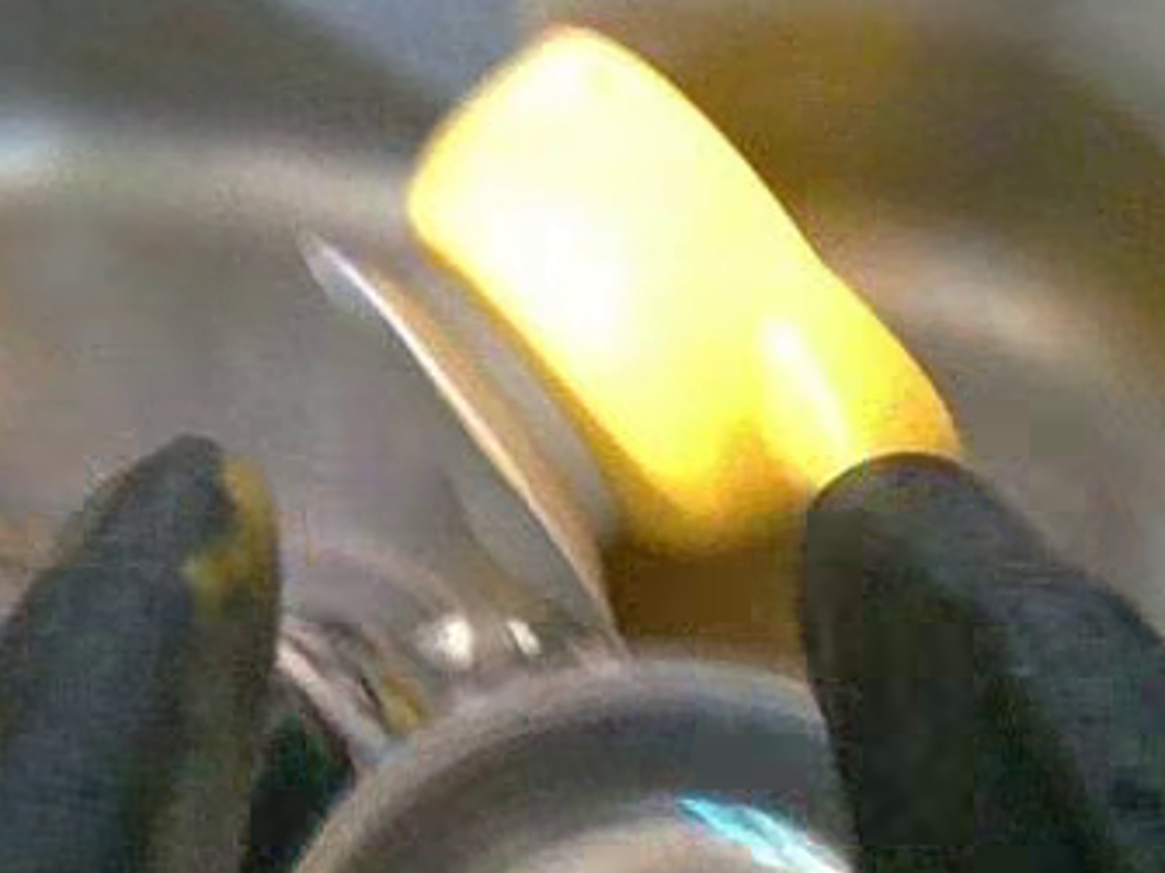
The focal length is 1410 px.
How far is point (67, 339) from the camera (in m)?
0.36
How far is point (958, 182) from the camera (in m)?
0.29
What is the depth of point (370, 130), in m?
0.34
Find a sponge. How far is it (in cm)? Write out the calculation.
Location: (714, 359)
Opposite edges: (551, 385), (786, 218)
Size in pixels = √((786 - 551)² + (385 - 218)²) = 288 px
Real size ≈ 4.7 cm
Distance = focal length × real size / size in pixels = 1410 × 4.7 / 288 = 23.0 cm
